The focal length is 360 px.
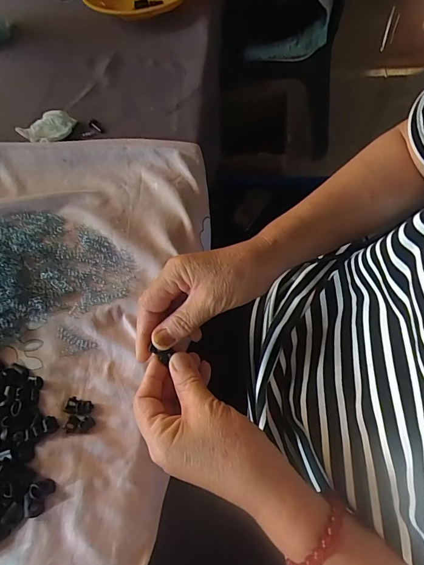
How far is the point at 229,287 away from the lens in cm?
29.5

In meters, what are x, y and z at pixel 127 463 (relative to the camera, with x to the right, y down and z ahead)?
(-0.078, 0.166, 0.328)

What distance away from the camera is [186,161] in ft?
1.63

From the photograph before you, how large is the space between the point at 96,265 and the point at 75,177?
0.15m

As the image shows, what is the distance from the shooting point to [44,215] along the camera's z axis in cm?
46.9

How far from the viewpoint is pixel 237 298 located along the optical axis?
30.4 cm

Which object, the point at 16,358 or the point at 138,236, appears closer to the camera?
the point at 16,358

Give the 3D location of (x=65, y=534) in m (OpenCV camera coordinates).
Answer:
(-0.122, 0.211, 0.299)

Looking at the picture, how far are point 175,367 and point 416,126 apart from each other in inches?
11.15

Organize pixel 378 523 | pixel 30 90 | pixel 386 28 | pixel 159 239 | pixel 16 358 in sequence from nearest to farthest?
pixel 378 523 < pixel 16 358 < pixel 159 239 < pixel 30 90 < pixel 386 28

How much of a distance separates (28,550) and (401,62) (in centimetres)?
238.3

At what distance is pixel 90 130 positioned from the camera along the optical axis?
1.777 feet

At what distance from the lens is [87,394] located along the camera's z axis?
14.11 inches

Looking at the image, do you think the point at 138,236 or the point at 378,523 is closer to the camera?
the point at 378,523

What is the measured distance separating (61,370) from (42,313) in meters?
0.07

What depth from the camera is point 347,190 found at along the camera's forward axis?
0.34 metres

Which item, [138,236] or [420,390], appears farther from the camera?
[138,236]

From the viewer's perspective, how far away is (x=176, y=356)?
0.30 meters

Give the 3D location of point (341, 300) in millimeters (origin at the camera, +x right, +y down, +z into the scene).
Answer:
(121, 17, 335)

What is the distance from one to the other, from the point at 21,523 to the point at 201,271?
0.27m

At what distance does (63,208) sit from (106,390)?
0.825 ft

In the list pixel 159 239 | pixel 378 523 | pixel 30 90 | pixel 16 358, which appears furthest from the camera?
pixel 30 90

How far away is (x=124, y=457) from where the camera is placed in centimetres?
33.1
